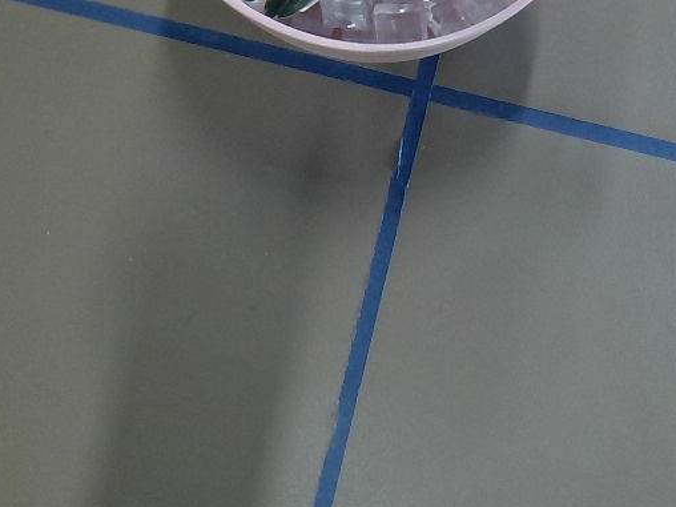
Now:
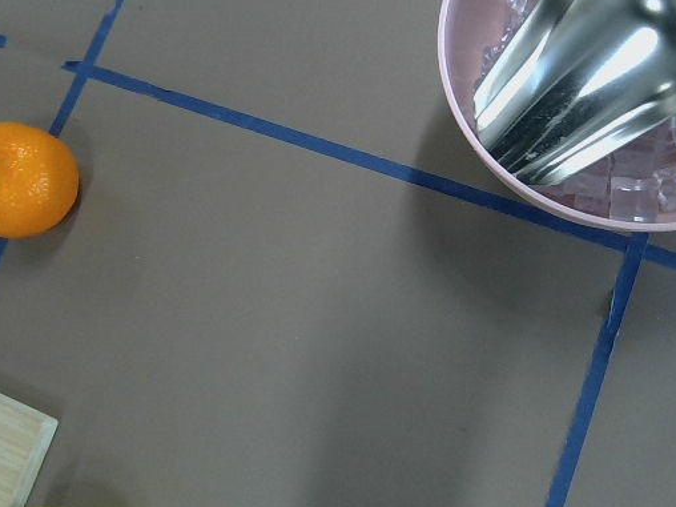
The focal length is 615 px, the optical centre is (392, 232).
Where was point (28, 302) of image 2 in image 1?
out of view
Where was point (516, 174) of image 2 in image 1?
[266, 5]
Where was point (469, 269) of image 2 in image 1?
[241, 132]
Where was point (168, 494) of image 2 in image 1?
out of view
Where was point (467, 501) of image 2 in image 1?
[264, 381]
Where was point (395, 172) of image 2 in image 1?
[143, 25]
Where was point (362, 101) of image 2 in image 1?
out of view
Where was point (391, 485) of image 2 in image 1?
[179, 378]
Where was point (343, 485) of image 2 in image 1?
[124, 387]
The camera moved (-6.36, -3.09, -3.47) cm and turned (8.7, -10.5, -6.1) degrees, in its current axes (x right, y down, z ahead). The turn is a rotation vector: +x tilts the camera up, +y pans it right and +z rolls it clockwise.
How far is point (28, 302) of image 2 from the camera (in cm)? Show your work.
Same point in image 1: out of view, so can't triangulate
Depth by eye ≈ 41.9 cm
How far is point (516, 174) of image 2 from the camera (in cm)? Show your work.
Same point in image 1: (266, 5)
Lens distortion: small
With the camera's turn undone = (266, 5) rotated by (-8.7, 10.5, 6.1) degrees = (402, 104)
Shift in x = 402 - 516 = -114 px
Pixels from centre = 402 - 392 = 10 px
Depth = (focal length × move right - pixels from centre × move ahead) / shift = (615 × (-6.36) - 10 × (-3.47)) / (-114) = (-3911.4 - (-34.7)) / (-114) = -3876.7 / (-114) = 34.0 cm
